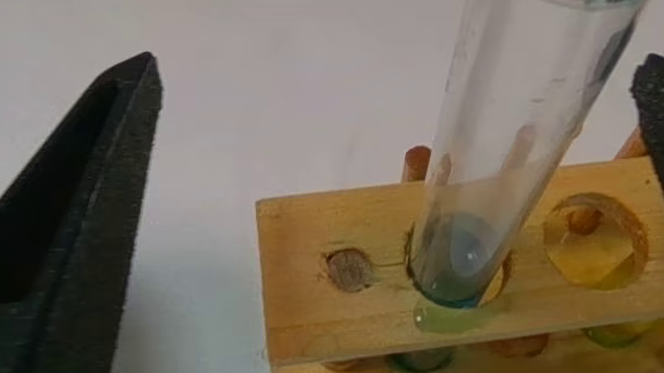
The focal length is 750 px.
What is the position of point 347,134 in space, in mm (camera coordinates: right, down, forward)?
(6, -20, 275)

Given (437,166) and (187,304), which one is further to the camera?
(187,304)

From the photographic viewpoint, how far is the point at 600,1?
0.230 ft

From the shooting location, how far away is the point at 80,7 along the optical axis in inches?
11.88

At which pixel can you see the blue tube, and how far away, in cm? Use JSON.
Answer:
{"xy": [528, 71], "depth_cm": 8.2}

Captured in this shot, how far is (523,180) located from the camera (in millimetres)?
104

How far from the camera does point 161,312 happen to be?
0.245 m

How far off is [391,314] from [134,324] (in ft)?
0.388

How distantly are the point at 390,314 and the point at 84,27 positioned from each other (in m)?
0.203

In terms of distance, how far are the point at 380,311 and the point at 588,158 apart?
149mm

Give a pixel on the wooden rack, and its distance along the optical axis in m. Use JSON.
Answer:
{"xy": [344, 318], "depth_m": 0.154}

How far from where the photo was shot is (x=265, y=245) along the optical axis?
0.525 feet

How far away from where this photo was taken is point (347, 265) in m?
0.159

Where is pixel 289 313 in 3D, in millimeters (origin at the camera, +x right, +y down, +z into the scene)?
(-8, 25, 154)

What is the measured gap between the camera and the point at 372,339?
0.501 ft

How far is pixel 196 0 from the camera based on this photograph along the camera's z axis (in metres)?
0.304

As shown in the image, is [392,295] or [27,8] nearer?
[392,295]

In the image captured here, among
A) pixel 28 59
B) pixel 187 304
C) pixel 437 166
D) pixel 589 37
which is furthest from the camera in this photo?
pixel 28 59

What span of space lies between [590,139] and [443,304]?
149 millimetres
